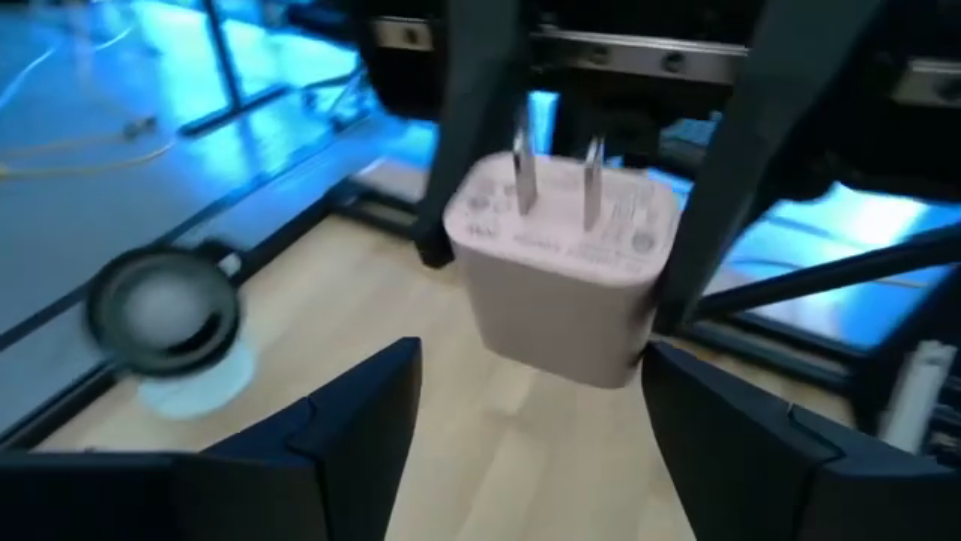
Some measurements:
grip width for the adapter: 39 millimetres
